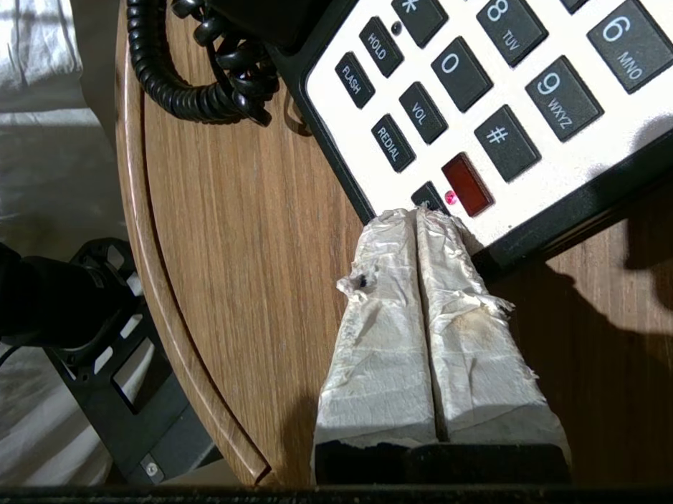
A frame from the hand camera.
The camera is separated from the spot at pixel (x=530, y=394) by 0.074 metres.
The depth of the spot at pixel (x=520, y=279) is 0.146 metres.
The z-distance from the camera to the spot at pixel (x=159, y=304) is 0.273 metres.
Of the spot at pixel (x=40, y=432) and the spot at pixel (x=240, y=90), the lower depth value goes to the spot at pixel (x=240, y=90).
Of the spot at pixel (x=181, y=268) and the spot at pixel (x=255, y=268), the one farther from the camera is the spot at pixel (x=181, y=268).
